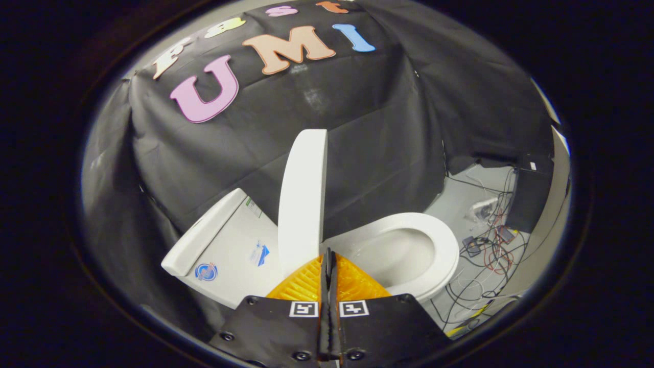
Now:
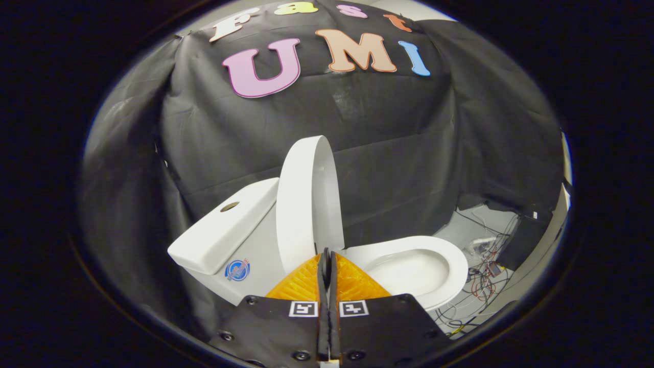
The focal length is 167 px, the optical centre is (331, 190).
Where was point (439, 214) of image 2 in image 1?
[429, 184]
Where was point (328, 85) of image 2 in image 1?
[269, 88]
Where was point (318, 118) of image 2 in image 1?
[270, 121]
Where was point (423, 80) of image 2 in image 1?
[368, 56]
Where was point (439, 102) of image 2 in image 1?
[393, 73]
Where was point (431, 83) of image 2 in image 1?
[379, 57]
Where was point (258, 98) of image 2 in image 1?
[209, 120]
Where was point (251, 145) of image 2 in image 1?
[217, 163]
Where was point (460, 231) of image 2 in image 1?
[457, 198]
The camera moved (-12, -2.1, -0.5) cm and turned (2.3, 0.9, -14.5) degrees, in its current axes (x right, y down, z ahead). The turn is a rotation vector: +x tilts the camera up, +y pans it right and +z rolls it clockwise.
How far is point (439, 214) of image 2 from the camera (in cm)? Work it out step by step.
Match in image 1: (429, 184)
Lens distortion: too large to triangulate
Depth by eye ≈ 88.4 cm
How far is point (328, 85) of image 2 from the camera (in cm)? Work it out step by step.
Match in image 1: (269, 88)
Lens distortion: too large to triangulate
Depth by eye ≈ 51.6 cm
